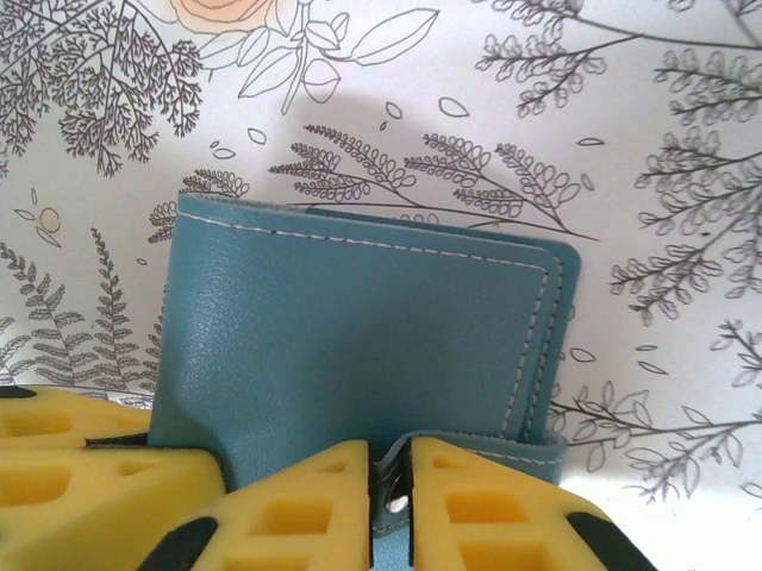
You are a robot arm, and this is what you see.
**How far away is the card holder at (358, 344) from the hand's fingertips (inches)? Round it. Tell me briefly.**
The fingertips are 1 in from the card holder.

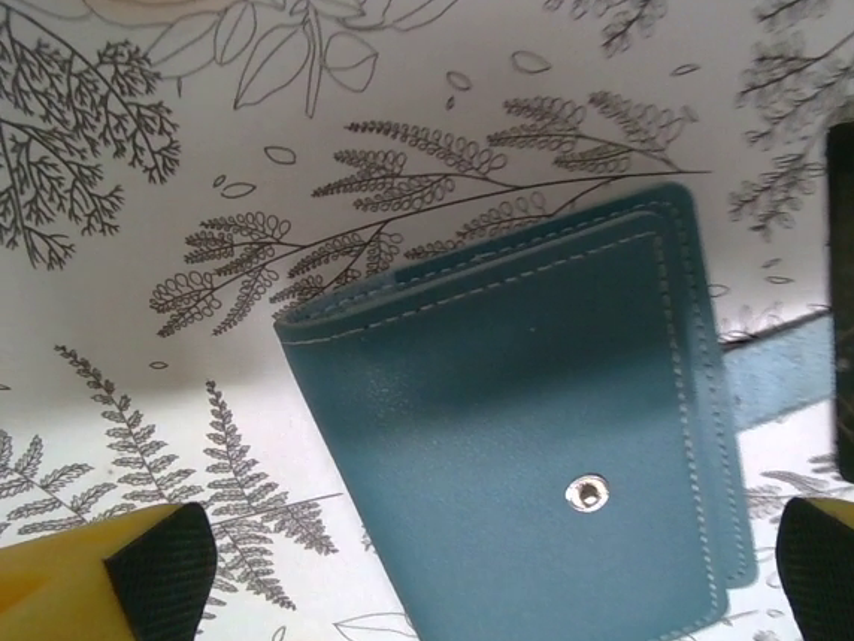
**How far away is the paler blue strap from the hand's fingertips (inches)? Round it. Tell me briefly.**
The fingertips are 3 in from the paler blue strap.

